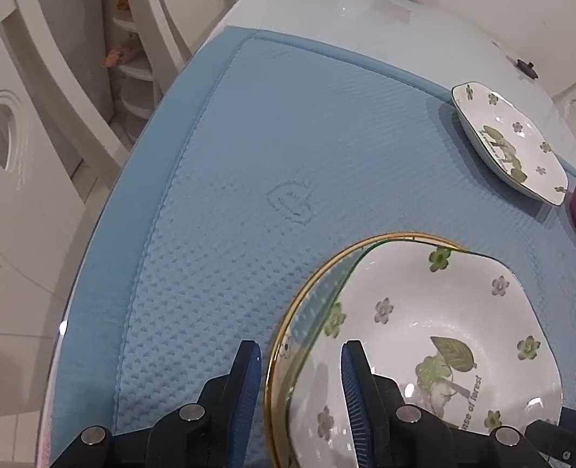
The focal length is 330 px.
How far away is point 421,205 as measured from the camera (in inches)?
9.27

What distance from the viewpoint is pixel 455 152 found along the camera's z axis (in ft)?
0.937

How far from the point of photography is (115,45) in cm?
79.3

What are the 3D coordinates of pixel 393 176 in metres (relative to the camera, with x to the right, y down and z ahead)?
(0.080, -0.045, 0.243)

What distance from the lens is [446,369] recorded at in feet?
0.489

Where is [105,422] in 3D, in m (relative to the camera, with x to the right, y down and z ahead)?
(-0.086, 0.084, 0.118)

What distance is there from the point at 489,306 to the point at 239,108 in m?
0.220

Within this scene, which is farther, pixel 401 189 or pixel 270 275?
pixel 401 189

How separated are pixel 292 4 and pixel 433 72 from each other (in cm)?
22.6

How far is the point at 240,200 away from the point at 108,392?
0.428 feet

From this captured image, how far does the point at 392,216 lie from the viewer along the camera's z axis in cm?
22.2

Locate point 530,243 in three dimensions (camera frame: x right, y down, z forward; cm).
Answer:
(22.9, 0.4, 25.4)

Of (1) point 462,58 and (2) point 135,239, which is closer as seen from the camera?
(2) point 135,239

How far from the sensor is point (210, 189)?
0.198 meters

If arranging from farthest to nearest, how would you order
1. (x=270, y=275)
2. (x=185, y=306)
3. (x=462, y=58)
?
(x=462, y=58) → (x=270, y=275) → (x=185, y=306)

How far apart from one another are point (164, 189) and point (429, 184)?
7.82 inches

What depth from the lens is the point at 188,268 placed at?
0.556 feet

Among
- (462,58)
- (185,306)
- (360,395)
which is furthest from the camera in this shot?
(462,58)

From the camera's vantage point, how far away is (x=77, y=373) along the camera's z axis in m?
0.124

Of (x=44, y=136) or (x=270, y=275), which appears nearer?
(x=270, y=275)

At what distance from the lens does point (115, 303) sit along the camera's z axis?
0.149 m

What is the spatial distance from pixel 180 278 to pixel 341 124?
0.177m

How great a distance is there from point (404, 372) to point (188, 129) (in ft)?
0.663
